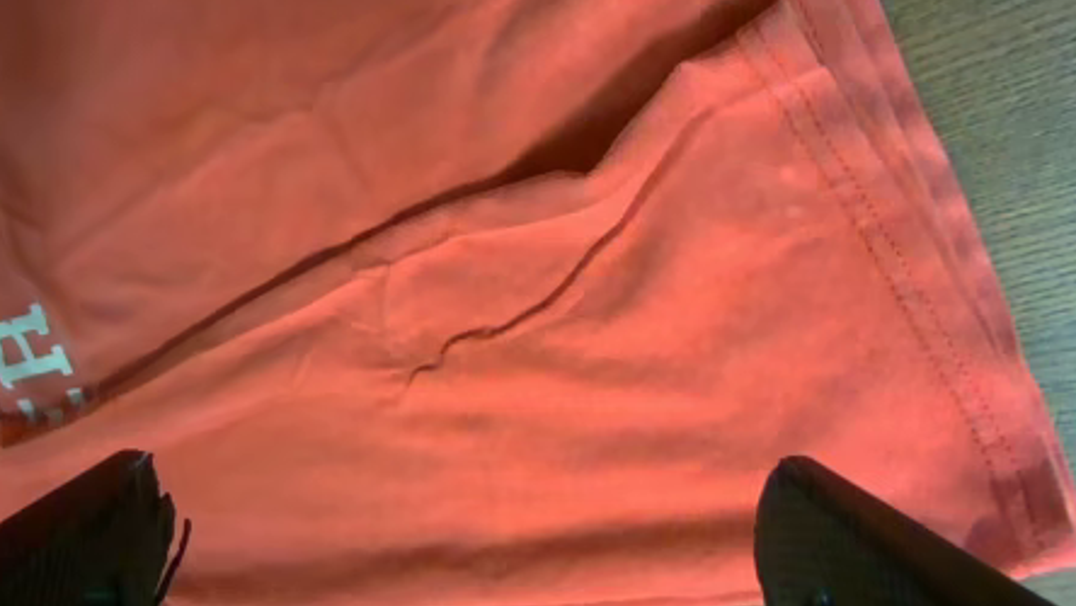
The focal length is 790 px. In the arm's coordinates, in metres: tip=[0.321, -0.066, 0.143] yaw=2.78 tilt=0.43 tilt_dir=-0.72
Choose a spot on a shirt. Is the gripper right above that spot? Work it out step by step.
Shirt: at (418, 136)
Spot straight below the gripper: (667, 193)
Error right in the image ≈ -0.081 m
Error up in the image ≈ 0.010 m
Image right, in the arm's axes = (cos(yaw), sin(yaw)) = (cos(2.78), sin(2.78)) = (-0.935, 0.354)
Image up, in the arm's axes = (-sin(yaw), cos(yaw)) = (-0.354, -0.935)
Move = error right · image right + error up · image up = -0.081 · (-0.935, 0.354) + 0.010 · (-0.354, -0.935) = (0.072, -0.038) m
Goal = tip + move = (0.321, -0.066) + (0.072, -0.038) = (0.393, -0.104) m
Distance to move = √(0.072² + (-0.038)²) = 0.081 m
Lined up (within 0.02 m)? 0.081 ≥ 0.02, so no
